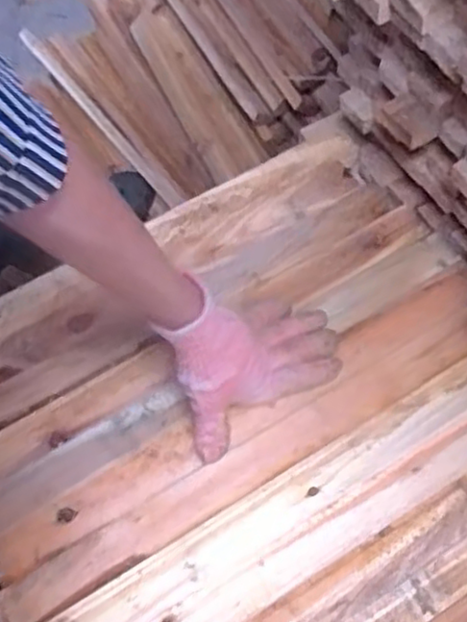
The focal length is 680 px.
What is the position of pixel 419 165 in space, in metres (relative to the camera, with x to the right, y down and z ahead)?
(0.178, -0.135, 0.646)

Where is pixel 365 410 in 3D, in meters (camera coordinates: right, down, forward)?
(0.118, 0.089, 0.585)

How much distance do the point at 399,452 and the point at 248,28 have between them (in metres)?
0.732

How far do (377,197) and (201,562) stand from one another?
1.320 ft

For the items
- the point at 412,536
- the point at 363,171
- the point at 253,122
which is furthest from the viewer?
the point at 253,122

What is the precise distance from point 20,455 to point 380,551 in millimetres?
331

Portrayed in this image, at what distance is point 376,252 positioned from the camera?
26.52 inches

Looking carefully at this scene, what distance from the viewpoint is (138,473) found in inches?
23.28

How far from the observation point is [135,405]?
61.2cm

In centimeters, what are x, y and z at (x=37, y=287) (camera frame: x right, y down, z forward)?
(-18.3, -1.8, 69.1)

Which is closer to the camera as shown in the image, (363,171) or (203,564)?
(203,564)

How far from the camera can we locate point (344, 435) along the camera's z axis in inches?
22.48

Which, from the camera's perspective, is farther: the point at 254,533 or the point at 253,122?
the point at 253,122

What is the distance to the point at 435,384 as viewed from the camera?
0.590 metres

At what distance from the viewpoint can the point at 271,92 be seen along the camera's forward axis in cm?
105.0

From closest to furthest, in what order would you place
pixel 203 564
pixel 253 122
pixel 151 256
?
pixel 151 256 < pixel 203 564 < pixel 253 122

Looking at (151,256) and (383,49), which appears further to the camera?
(383,49)

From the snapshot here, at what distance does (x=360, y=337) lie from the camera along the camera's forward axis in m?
0.625

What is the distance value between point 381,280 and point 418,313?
0.050 meters

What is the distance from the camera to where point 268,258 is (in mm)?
683

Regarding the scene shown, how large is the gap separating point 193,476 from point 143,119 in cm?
79.5

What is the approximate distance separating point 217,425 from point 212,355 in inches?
2.92

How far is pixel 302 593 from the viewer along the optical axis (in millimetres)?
588
